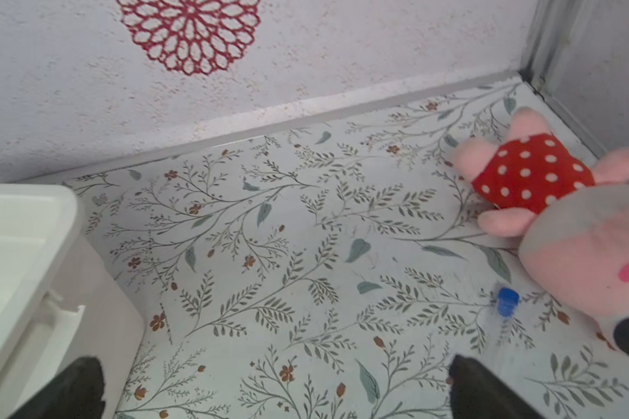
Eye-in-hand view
Sideways, where's the pink plush near (615, 249) compared to the fingertips? Maybe 241 mm right.
Which way is the blue cap near (507, 303) from the fingertips, left or right, and how far? It's 198 mm right.
How far ahead of your fingertips is the pink plush near (615, 249), counting only the way the gripper faces? Around 142 mm forward.
Along the approach axis only, how far from the fingertips to the blue cap near (507, 303)? The blue cap near (507, 303): 165 mm.
